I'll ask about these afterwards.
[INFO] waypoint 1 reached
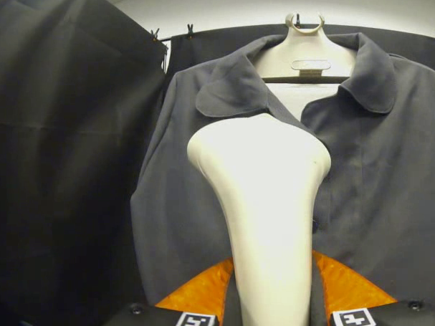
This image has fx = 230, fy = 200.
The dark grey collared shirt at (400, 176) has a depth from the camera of 0.194 m.
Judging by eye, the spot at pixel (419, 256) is 0.164 m from the camera.
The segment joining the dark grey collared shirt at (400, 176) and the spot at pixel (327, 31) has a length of 1.090 m.
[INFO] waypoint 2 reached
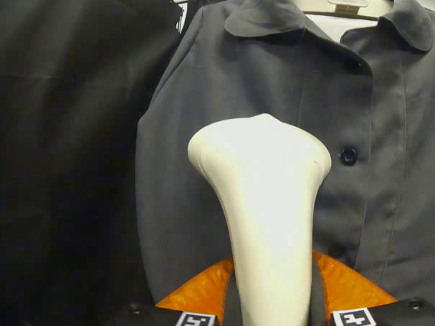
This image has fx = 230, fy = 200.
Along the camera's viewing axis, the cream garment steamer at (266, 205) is 0.113 m out.
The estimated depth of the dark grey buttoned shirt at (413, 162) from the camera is 0.156 m.
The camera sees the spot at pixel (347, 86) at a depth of 0.181 m.
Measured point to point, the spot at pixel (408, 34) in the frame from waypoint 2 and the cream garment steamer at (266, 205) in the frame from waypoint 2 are 0.243 m apart.
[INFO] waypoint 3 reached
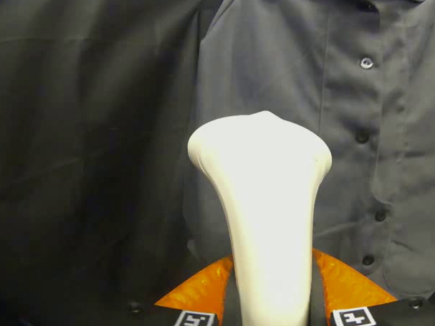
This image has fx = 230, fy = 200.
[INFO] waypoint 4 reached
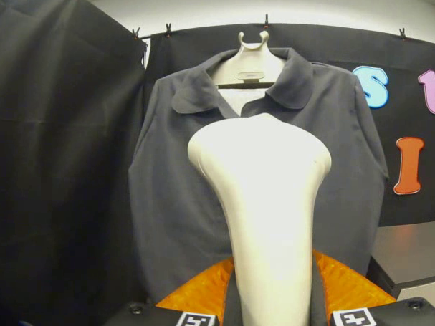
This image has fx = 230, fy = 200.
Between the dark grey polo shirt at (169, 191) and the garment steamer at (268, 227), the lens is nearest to the garment steamer.
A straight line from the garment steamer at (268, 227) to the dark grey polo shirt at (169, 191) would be 0.307 m long.
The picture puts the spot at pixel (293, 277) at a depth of 0.094 m.
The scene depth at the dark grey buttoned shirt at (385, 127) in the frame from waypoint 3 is 0.211 m.
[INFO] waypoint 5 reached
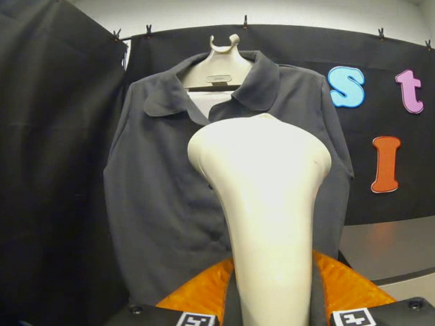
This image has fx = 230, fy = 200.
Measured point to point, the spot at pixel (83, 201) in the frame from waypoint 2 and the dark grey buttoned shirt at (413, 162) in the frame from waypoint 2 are 0.821 m apart.
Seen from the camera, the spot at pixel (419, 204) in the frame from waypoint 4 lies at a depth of 0.838 m.
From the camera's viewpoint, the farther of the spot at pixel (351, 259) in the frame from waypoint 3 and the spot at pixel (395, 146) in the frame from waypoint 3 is the spot at pixel (351, 259) in the frame from waypoint 3.
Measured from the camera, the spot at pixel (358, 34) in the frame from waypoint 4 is 0.942 m away.
